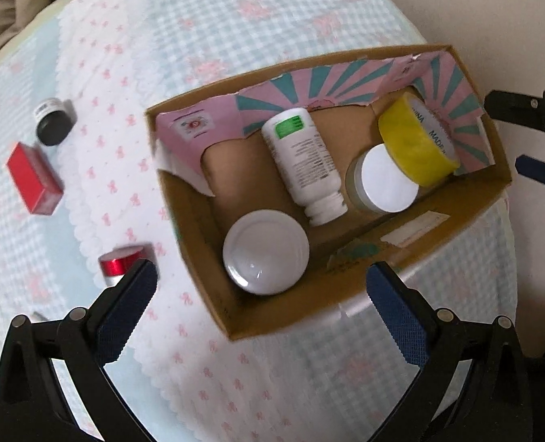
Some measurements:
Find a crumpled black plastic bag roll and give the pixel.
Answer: I'd need a view that shows the crumpled black plastic bag roll, and this one doesn't.
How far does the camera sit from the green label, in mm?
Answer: About 203 mm.
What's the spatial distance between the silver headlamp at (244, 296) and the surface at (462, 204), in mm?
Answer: I can't spot any silver headlamp.
